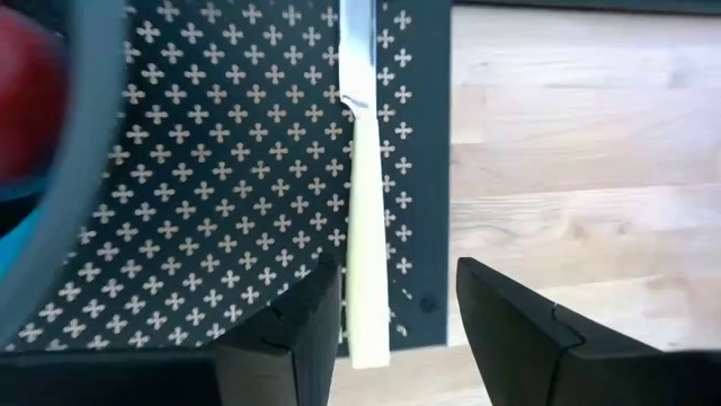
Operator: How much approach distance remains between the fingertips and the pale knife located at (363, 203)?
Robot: Roughly 2.1 in ahead of the tips.
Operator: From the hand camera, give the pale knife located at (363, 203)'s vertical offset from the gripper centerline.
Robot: Around 0.1 in up, I think.
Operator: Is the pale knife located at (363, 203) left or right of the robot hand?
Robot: I'd say left.
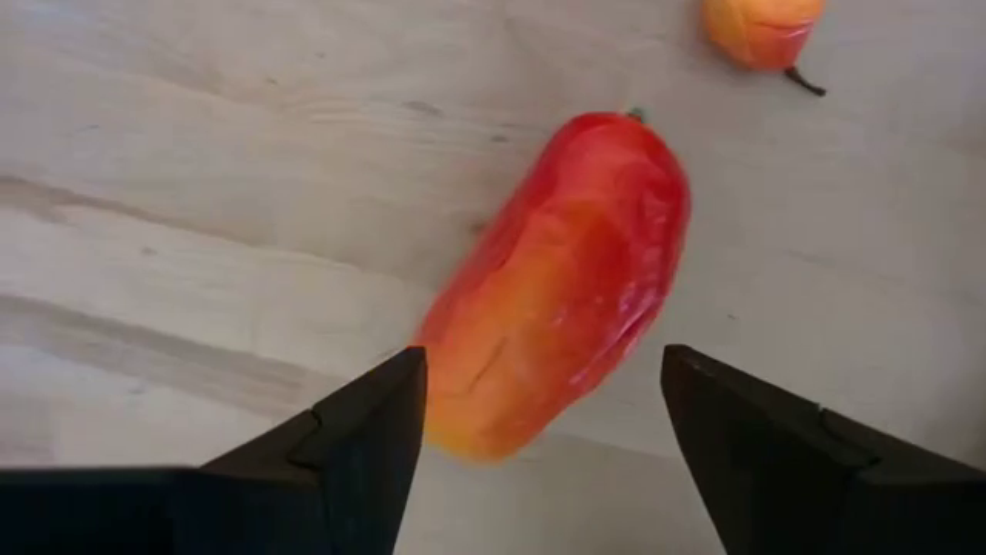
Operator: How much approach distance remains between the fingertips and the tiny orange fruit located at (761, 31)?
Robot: Roughly 2.6 in ahead of the tips.
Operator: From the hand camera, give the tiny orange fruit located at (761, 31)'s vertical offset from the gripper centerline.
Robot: Around 2.9 in up, I think.
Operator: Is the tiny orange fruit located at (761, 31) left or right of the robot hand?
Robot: I'd say right.
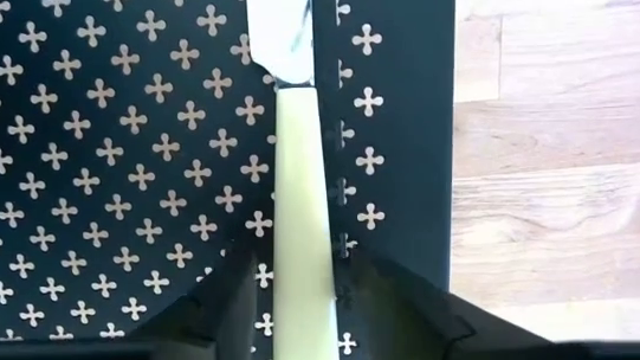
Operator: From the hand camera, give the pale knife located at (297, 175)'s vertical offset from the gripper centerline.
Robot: Around 1.0 in up, I think.
